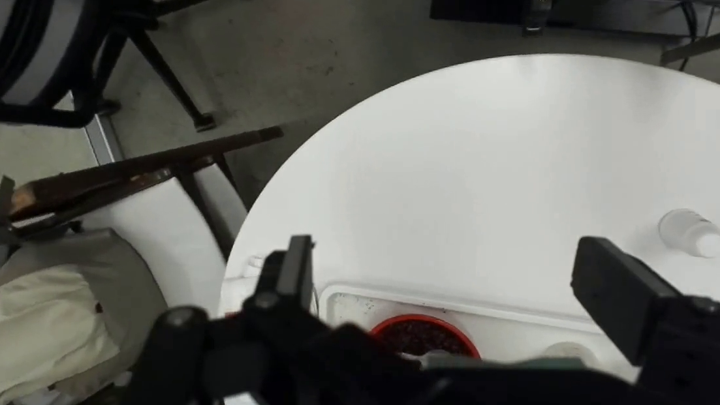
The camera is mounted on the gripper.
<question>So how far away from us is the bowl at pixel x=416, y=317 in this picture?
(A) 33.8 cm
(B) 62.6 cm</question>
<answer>(B) 62.6 cm</answer>
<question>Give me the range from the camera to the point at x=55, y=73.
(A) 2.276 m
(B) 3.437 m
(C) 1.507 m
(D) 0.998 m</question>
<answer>(D) 0.998 m</answer>
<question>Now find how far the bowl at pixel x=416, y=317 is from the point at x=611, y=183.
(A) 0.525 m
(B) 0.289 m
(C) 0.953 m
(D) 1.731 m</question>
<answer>(B) 0.289 m</answer>
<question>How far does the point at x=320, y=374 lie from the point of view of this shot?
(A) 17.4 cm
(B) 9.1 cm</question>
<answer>(B) 9.1 cm</answer>
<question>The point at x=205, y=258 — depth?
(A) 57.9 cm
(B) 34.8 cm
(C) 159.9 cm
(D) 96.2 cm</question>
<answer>(D) 96.2 cm</answer>
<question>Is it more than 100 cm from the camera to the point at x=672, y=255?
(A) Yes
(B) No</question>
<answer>(B) No</answer>
